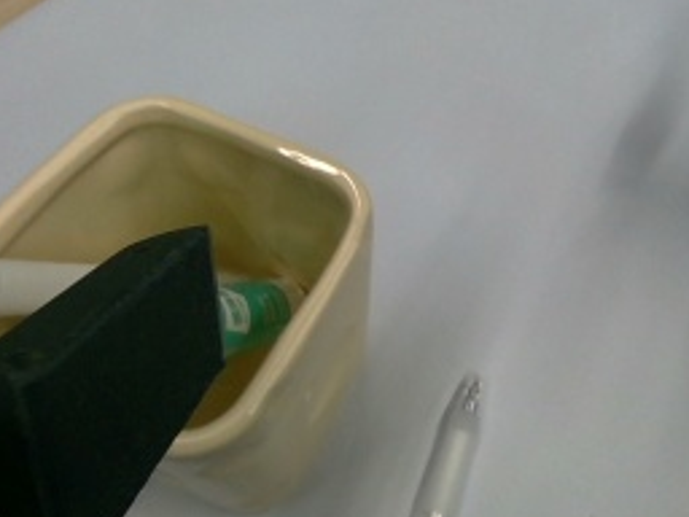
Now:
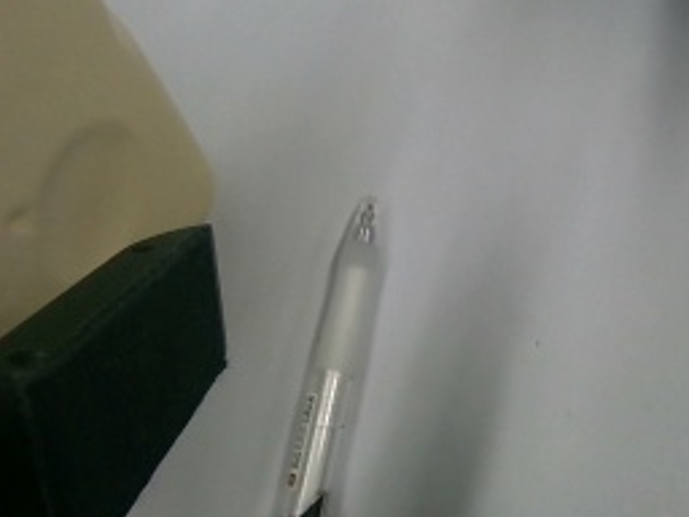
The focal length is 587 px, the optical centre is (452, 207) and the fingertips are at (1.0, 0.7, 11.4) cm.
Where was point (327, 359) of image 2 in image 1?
[431, 503]
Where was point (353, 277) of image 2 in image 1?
[458, 439]
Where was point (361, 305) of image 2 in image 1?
[462, 461]
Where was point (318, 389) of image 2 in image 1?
out of view
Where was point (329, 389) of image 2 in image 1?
out of view
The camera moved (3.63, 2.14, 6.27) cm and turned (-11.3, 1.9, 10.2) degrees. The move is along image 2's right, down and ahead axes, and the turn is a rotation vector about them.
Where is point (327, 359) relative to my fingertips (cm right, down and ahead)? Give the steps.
In image 1: (431, 503)
Lens distortion: small
Without the rotation = (431, 503) rotated by (11.3, -1.9, -10.2) degrees = (453, 371)
Shift in x = 453 − 327 = 126 px
Pixels from centre = 453 − 452 = 1 px
Depth = (focal length × move right − pixels from centre × move ahead) / shift = (587 × 3.63 − 1 × 6.27) / 126 = (2130.81 − 6.27) / 126 = 2124.54 / 126 = 16.9 cm
Right of the camera = (x − centre x) × depth / focal length = (327 − 452) × 16.9 / 587 = -3.6 cm
Down from the camera = (y − centre y) × depth / focal length = (359 − 207) × 16.9 / 587 = 4.4 cm
Offset = (right, down, depth) − fingertips = (-3.6, 4.4, 16.9) − (1.0, 0.7, 11.4) = (-4.6, 3.7, 5.5) cm
Between the fingers? no
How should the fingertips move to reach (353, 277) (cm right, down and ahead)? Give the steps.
In image 1: (458, 439)
Lens distortion: small
Without the rotation = (458, 439) rotated by (11.3, -1.9, -10.2) degrees = (468, 311)
Shift in x = 468 − 353 = 115 px
Pixels from centre = 468 − 452 = 16 px
Depth = (focal length × move right − pixels from centre × move ahead) / shift = (587 × 3.63 − 16 × 6.27) / 115 = (2130.81 − 100.32) / 115 = 2030.49 / 115 = 17.7 cm
Right of the camera = (x − centre x) × depth / focal length = (353 − 452) × 17.7 / 587 = -3.0 cm
Down from the camera = (y − centre y) × depth / focal length = (277 − 207) × 17.7 / 587 = 2.1 cm
Offset = (right, down, depth) − fingertips = (-3.0, 2.1, 17.7) − (1.0, 0.7, 11.4) = (-4.0, 1.4, 6.3) cm
Between the fingers? no
